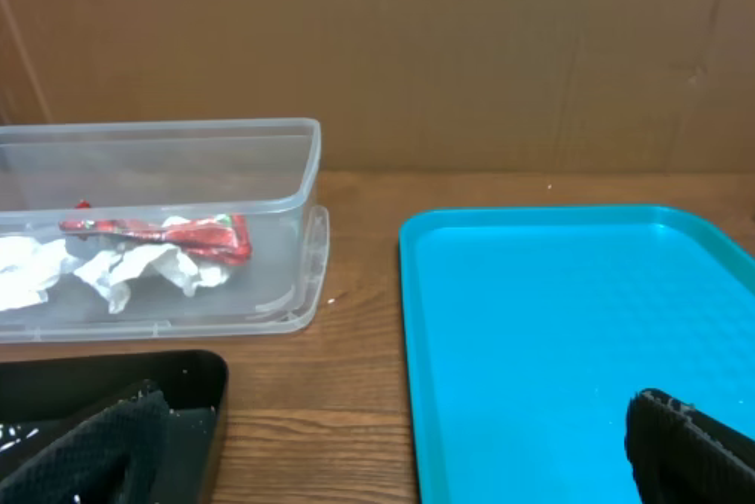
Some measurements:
### How far is the fingertip position from the teal tray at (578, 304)? Answer in metres. Just the number.
0.322

